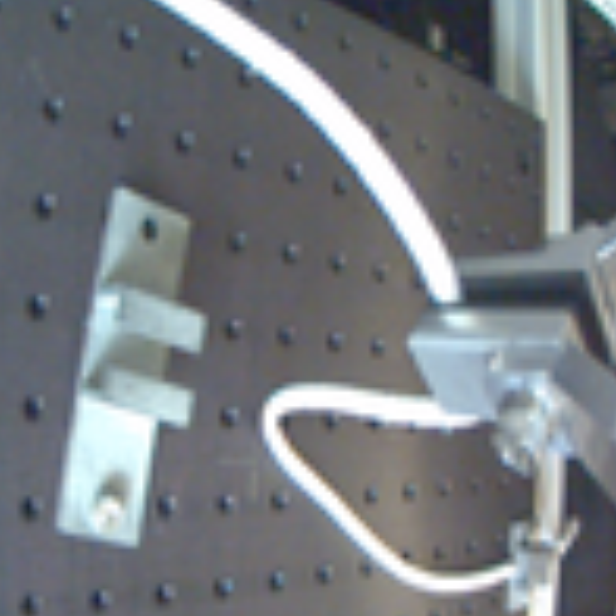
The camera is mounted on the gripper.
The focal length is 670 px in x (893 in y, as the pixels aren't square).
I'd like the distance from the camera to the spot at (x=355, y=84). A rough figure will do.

29 centimeters

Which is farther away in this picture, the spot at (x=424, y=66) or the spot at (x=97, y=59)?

the spot at (x=424, y=66)

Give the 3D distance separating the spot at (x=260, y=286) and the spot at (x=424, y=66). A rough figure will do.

13 centimeters

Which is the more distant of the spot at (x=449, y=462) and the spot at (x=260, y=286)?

the spot at (x=449, y=462)

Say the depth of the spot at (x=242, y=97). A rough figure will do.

25 centimeters

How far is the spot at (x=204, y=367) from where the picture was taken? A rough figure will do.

24 centimeters

